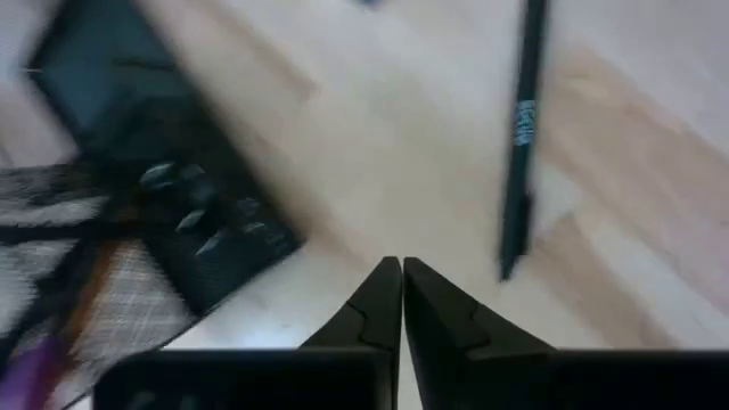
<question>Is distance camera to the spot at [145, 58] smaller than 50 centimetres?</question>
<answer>yes</answer>
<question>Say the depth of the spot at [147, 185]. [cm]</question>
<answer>19.5 centimetres.</answer>
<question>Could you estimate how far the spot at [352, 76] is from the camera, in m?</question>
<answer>Around 0.180 metres.</answer>
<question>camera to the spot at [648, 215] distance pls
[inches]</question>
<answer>Looks like 6.0 inches.</answer>
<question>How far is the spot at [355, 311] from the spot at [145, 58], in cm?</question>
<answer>Somewhere around 21.7 centimetres.</answer>
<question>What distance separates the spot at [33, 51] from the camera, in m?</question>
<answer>I'd say 0.238 metres.</answer>
